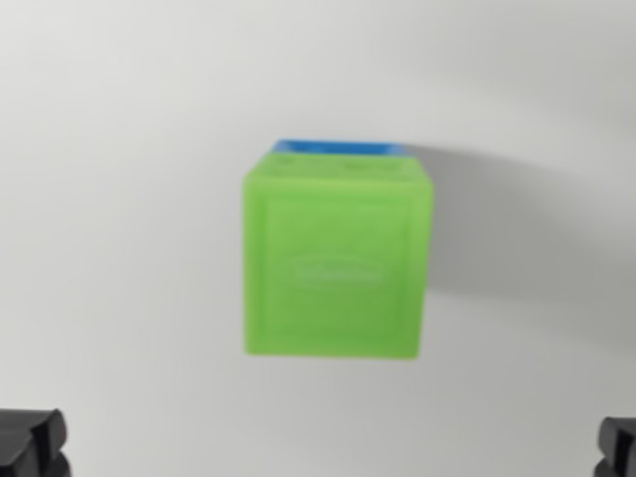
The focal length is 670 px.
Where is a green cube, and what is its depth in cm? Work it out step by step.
Position in the image: (337, 211)
Edges: (245, 246), (426, 252)
Size in the image = √((426 − 245)² + (252 − 246)²) = 181 px
Real size ≈ 5.2 cm
Depth = focal length × real size / size in the image = 670 × 5.2 / 181 = 19.2 cm
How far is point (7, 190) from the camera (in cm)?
29.0
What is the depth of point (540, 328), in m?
0.31
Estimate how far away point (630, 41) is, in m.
0.27
